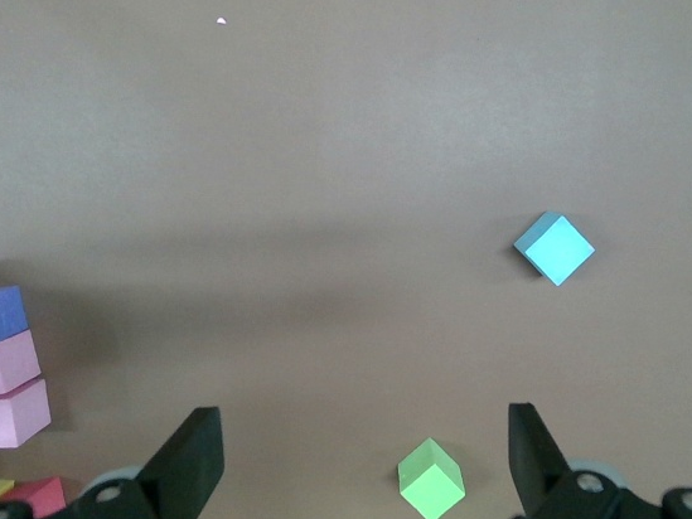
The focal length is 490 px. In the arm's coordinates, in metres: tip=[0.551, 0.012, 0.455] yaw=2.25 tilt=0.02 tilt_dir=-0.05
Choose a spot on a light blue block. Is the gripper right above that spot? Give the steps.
Light blue block: at (556, 250)
Spot straight below the gripper: (392, 232)
Offset right in the image ≈ 0.190 m
Offset up in the image ≈ -0.015 m
Image right, in the arm's axes = (cos(yaw), sin(yaw)) = (cos(2.25), sin(2.25)) = (-0.628, 0.778)
Image up, in the arm's axes = (-sin(yaw), cos(yaw)) = (-0.778, -0.628)
Move = offset right × image right + offset up × image up = 0.190 × (-0.628, 0.778) + (-0.015) × (-0.778, -0.628) = (-0.108, 0.157) m
Goal = tip + move = (0.551, 0.012) + (-0.108, 0.157) = (0.443, 0.169) m
Distance to move = √((-0.108)² + 0.157²) = 0.191 m
Lined up (within 0.02 m)? 0.191 ≥ 0.02, so no
